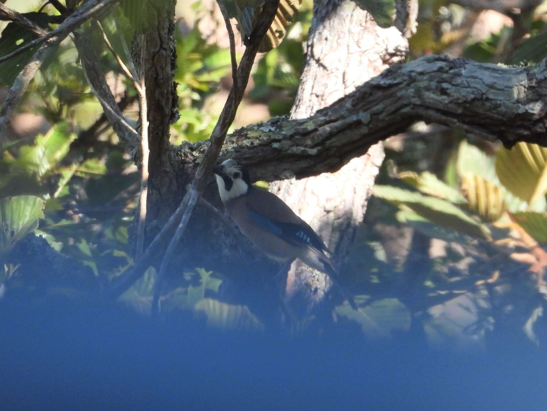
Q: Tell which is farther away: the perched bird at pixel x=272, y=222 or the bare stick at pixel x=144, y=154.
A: the perched bird
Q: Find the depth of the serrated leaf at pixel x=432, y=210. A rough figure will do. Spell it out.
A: one hundred twenty-four centimetres
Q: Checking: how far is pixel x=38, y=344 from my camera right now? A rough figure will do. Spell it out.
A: seventy-four centimetres
